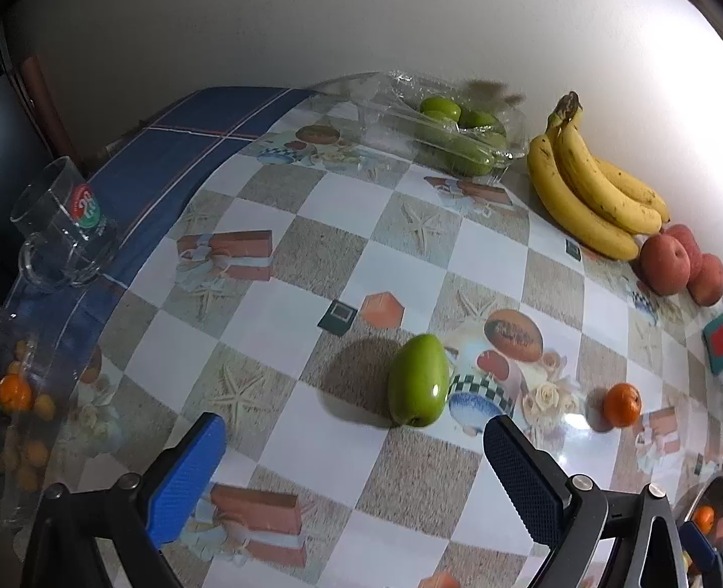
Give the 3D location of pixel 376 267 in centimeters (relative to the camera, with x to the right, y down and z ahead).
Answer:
(1.2, -2.0, 23.9)

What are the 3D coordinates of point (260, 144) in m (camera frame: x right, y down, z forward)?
(-0.114, -0.177, 0.319)

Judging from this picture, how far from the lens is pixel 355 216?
0.261 m

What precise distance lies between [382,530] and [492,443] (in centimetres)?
10.7

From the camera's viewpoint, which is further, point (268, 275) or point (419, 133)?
point (419, 133)

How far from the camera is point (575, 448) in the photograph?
0.569ft

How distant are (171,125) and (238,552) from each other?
1.767ft

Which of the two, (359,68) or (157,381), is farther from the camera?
(359,68)

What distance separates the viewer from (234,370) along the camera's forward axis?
19.6 cm

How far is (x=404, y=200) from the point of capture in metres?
0.273

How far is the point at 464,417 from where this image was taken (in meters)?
0.187

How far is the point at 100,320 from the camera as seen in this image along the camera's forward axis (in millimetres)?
207

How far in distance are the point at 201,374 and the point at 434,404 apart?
15.7 centimetres

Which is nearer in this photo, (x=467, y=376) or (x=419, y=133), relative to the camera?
(x=467, y=376)

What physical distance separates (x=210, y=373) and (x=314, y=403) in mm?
77

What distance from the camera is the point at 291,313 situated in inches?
8.61

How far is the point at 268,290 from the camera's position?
227 mm

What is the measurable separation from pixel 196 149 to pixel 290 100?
0.157 m

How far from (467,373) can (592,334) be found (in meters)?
0.135

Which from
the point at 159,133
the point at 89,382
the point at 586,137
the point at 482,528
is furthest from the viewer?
the point at 159,133

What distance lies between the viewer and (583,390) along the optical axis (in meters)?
0.196

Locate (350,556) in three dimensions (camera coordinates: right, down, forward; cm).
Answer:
(-0.6, 15.8, 13.9)

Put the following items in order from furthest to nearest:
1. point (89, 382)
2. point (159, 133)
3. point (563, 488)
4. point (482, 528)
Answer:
point (159, 133) > point (89, 382) > point (482, 528) > point (563, 488)
